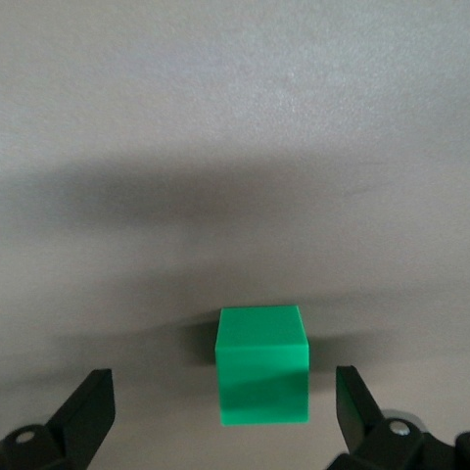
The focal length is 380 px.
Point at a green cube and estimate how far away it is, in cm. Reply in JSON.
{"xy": [261, 347], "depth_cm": 14.0}
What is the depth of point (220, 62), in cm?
14.1
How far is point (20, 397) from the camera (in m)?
0.179
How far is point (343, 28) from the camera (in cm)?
13.8
